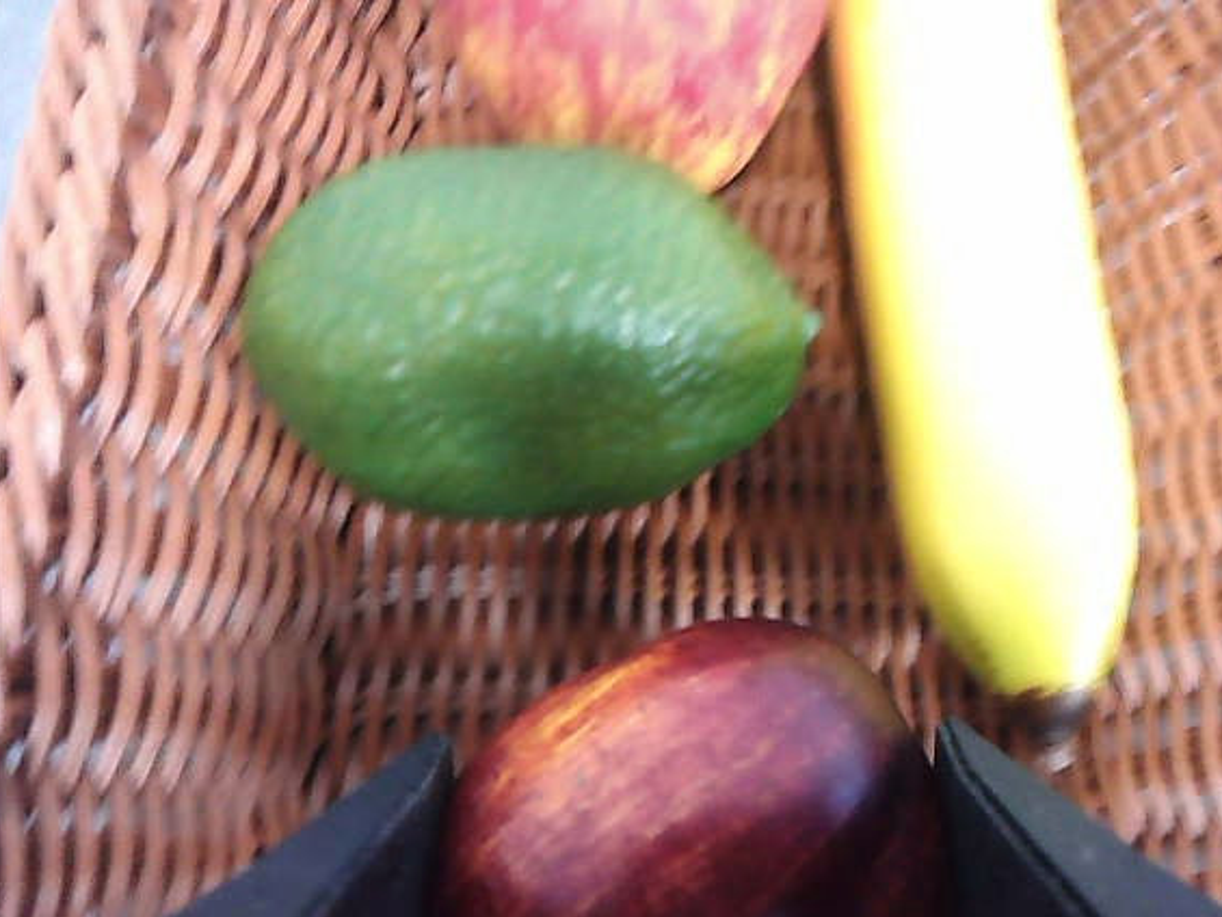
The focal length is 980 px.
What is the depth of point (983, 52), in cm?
16.9
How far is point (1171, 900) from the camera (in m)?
0.081
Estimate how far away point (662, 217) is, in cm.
14.3
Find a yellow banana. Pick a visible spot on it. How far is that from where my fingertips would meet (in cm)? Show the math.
Where the fingertips would meet: at (705, 756), depth: about 12.3 cm
Yellow banana: at (985, 368), depth: about 15.6 cm
Forward = object depth - fingertip depth = 15.6 - 12.3 = 3.3 cm
Right of the fingertips: about 4.5 cm
Down from the fingertips: about -5.4 cm
Total distance = sqrt(forward^2 + right^2 + down^2) = sqrt(3.3^2 + 4.5^2 + (-5.4)^2) = 7.8 cm
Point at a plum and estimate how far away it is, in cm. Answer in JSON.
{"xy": [693, 831], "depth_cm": 9.2}
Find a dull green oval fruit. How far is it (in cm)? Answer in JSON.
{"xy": [533, 325], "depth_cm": 13.6}
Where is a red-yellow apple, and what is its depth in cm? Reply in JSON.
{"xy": [628, 74], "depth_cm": 15.1}
